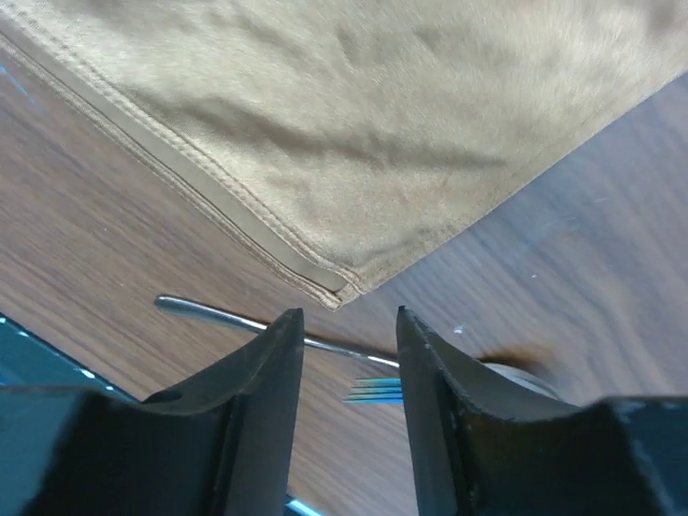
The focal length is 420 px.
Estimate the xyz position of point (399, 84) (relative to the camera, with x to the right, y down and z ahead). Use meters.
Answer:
(0.015, -0.059, 0.137)

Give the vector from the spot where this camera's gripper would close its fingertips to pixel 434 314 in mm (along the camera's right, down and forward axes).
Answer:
(39, 5, 43)

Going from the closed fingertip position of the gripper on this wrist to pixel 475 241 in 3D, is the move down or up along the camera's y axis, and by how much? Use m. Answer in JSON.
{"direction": "up", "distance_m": 0.027}

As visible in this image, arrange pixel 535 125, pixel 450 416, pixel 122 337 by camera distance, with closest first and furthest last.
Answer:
pixel 450 416, pixel 535 125, pixel 122 337

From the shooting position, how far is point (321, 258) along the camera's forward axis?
0.605ft

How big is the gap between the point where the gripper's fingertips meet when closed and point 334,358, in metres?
0.078

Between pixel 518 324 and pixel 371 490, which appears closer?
pixel 518 324

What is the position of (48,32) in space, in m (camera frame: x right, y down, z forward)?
(-0.105, -0.081, 0.145)

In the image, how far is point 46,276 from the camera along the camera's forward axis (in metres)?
0.220

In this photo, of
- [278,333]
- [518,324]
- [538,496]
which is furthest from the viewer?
[518,324]

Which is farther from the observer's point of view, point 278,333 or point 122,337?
point 122,337

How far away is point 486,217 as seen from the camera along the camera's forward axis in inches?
6.32

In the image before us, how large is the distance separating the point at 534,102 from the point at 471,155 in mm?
25

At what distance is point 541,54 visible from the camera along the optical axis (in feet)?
0.413

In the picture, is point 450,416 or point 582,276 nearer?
point 450,416

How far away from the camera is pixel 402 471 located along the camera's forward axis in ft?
0.908

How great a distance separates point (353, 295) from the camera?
0.193 metres

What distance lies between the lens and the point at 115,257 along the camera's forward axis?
0.204 meters

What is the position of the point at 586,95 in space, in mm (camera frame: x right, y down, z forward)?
(73, -53, 130)

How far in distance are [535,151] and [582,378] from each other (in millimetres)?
121

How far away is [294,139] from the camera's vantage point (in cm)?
15.4

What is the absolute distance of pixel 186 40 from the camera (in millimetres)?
140

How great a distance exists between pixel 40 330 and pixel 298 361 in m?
0.207

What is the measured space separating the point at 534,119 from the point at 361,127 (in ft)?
0.188

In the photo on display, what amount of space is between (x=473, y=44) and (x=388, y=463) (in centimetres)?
24.6

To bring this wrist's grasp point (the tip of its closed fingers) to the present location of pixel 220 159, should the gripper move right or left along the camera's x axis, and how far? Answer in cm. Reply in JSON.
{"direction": "left", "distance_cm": 5.0}

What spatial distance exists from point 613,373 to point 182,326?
8.52 inches
